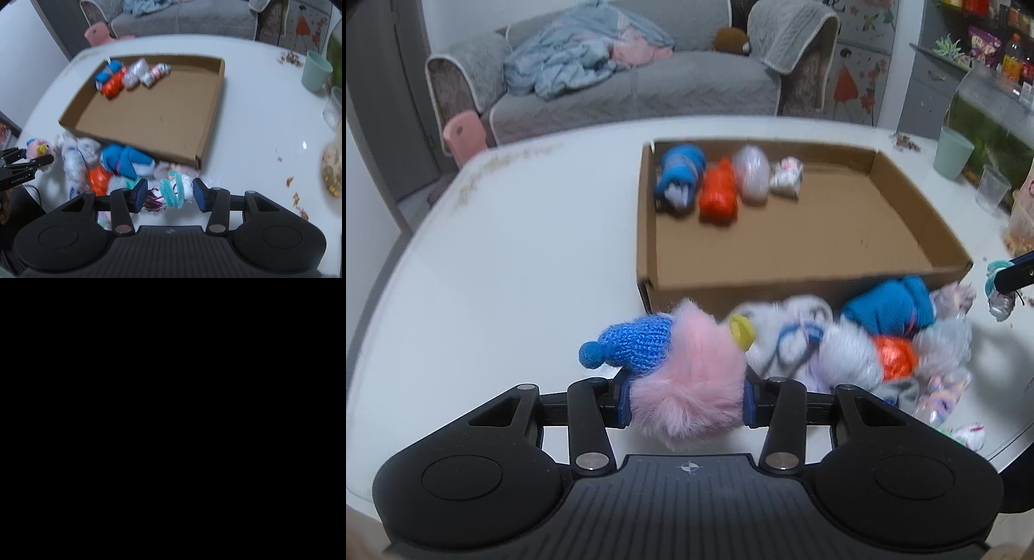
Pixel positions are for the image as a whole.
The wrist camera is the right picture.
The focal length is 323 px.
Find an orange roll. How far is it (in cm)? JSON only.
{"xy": [718, 194], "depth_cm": 30.7}
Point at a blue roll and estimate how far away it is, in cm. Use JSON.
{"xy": [681, 173], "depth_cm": 31.1}
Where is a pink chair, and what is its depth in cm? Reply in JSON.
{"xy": [463, 134], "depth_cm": 82.0}
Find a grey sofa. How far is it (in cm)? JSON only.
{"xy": [626, 76], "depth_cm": 102.6}
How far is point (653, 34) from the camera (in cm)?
118.9
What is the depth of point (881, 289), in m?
0.22
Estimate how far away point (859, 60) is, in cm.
110.9
